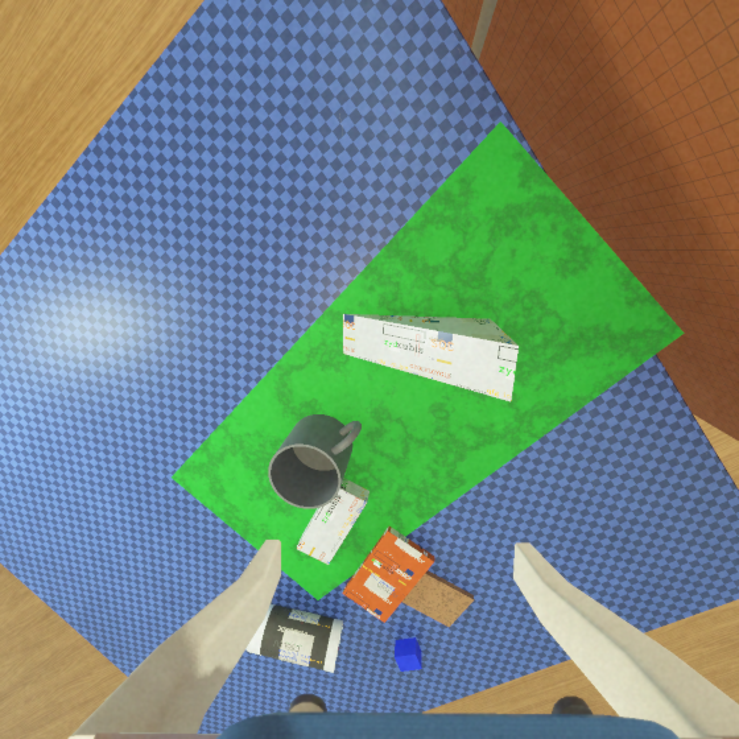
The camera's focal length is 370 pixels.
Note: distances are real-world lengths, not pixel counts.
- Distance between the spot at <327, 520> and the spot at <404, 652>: 0.27 meters
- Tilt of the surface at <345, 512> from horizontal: 0 degrees
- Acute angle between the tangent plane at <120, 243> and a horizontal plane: 0 degrees
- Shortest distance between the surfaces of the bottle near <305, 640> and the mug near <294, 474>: 0.25 meters
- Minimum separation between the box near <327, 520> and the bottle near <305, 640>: 0.11 meters
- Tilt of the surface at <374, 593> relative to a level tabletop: 8 degrees
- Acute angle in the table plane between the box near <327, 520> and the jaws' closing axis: 64 degrees
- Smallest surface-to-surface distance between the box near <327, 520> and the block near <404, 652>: 0.20 meters
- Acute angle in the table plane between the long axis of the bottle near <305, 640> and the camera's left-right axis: 8 degrees
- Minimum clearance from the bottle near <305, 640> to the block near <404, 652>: 0.09 meters
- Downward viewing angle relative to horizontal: 71 degrees
